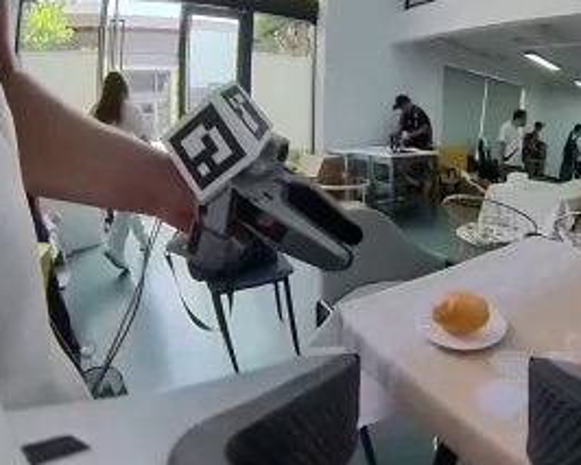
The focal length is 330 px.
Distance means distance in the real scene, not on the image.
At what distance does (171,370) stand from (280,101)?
149.87 inches

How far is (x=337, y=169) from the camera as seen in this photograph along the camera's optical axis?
402.5cm

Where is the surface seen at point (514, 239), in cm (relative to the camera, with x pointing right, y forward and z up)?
(118.9, 151.4, -5.8)

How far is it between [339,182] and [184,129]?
153.04 inches

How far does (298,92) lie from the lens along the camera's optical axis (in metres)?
4.65

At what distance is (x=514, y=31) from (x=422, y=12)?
54.71 inches

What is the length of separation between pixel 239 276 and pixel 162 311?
0.98m

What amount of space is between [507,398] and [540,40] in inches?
205.23

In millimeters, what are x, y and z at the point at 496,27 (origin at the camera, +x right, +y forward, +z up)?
(2231, 2956, 2515)

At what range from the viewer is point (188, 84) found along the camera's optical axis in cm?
410.6

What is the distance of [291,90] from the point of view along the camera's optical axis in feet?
15.12

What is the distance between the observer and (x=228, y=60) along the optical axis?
418.5 cm

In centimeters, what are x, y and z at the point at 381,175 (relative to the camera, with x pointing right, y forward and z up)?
(97.7, 360.9, 63.7)

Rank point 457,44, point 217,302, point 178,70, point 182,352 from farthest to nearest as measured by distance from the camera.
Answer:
point 457,44
point 178,70
point 182,352
point 217,302

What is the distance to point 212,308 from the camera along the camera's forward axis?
226.4 cm

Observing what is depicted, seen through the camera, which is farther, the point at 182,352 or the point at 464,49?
the point at 464,49

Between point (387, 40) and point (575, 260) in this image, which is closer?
point (575, 260)

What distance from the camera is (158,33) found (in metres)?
3.83

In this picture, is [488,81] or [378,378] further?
[488,81]

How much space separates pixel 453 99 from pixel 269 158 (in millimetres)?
6081

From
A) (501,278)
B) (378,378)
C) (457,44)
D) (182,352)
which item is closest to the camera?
(378,378)

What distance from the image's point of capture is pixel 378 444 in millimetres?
1215

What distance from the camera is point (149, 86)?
399.6 centimetres
